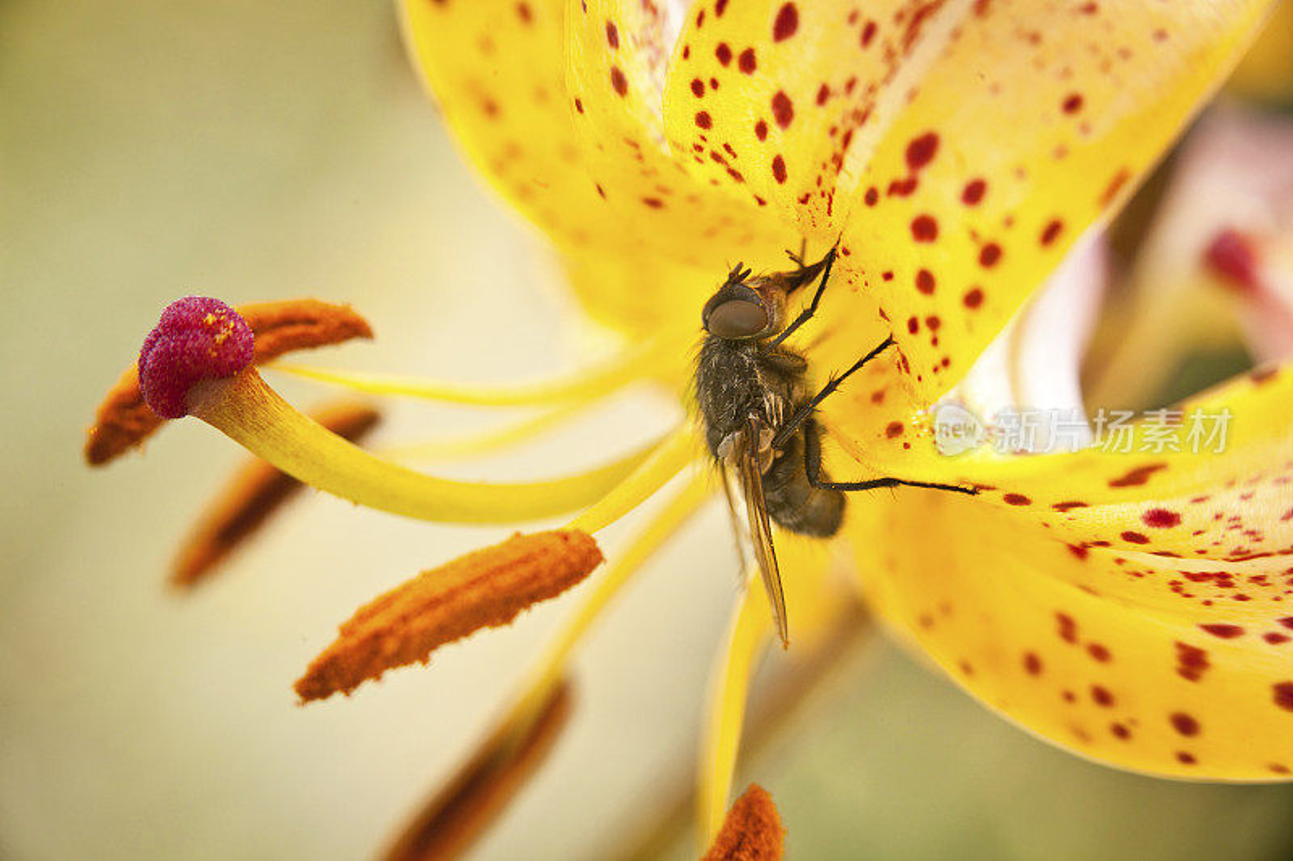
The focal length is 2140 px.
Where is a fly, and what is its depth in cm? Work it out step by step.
Position in the image: (773, 414)
Endpoints: (747, 268), (789, 640)
Apparent size = √((789 - 747)² + (640 - 268)²) = 374 px
True size ≈ 1.0 cm
Distance = focal length · true size / apparent size = 2140 · 1.0 / 374 = 5.7 cm
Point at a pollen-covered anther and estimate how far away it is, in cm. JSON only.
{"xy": [448, 608], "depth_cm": 5.5}
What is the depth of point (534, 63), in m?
0.06
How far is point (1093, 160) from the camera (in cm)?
4.9
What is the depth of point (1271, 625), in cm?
5.6
